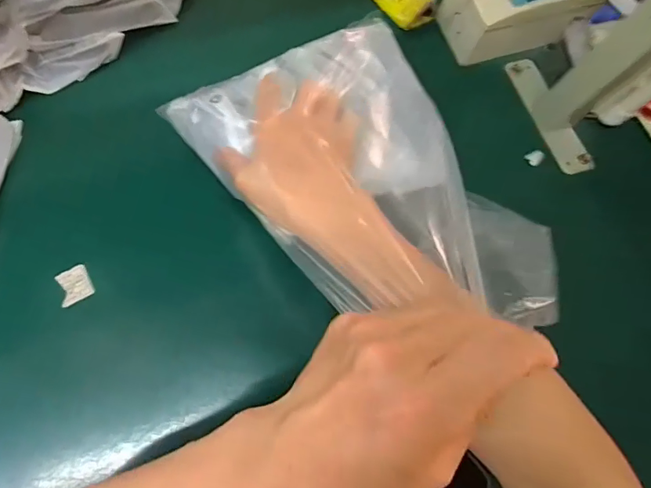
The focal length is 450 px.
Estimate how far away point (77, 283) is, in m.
0.389
